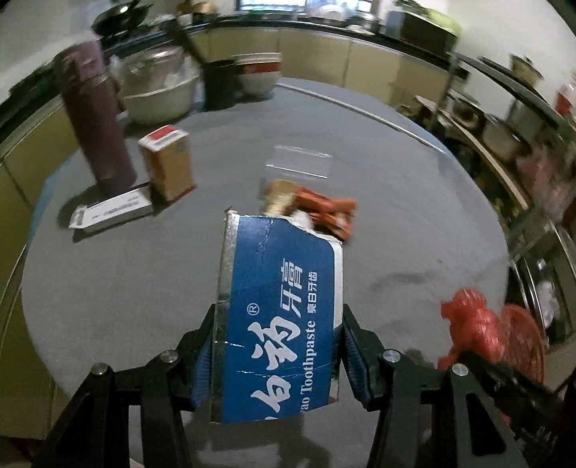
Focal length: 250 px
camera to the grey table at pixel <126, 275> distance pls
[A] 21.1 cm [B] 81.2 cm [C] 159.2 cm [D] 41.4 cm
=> [A]
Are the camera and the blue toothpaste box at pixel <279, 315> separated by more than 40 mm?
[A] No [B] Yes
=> [B]
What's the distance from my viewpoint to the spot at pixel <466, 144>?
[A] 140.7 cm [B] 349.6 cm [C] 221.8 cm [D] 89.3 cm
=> [D]
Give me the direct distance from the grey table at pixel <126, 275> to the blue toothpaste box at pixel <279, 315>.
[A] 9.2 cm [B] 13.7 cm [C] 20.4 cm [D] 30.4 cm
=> [C]
